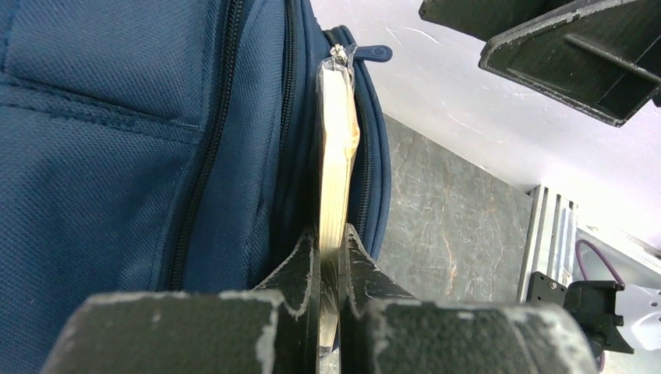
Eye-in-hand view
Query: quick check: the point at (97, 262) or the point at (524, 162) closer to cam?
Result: the point at (97, 262)
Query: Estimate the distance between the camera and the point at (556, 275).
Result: 611 mm
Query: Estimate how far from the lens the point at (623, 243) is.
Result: 683 mm
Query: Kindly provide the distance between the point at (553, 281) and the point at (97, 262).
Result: 685 mm
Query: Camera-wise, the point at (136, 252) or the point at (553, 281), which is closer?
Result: the point at (136, 252)
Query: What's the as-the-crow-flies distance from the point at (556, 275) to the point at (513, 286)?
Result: 102 mm
